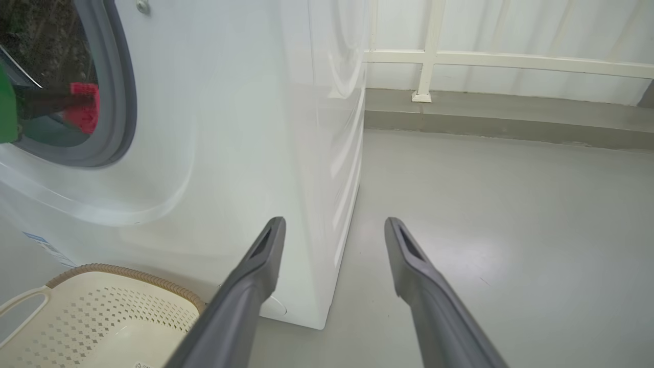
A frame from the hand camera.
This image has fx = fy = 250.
Operator: How far is the washing machine @ column 245, row 127 away from pixel column 598, row 51 in millimeters?
Robot: 1169
Operator: How far away does the washing machine @ column 245, row 127 sit from the point where this was shot in millimeters?
Robot: 167
Operator: how far is pixel column 522, row 16 from pixel column 134, row 236 in real life
(Unit: millimeters)
Robot: 1130
Operator: How far into the scene is pixel column 490, row 186, counting from the camera in millimeters?
Robot: 649
Operator: In the actual world, pixel column 201, row 64 is how far from pixel column 517, row 328 in millimeters?
Robot: 543
Operator: From where the camera sits, does pixel column 134, row 236 lie nearer than pixel column 517, row 328?
Robot: Yes.
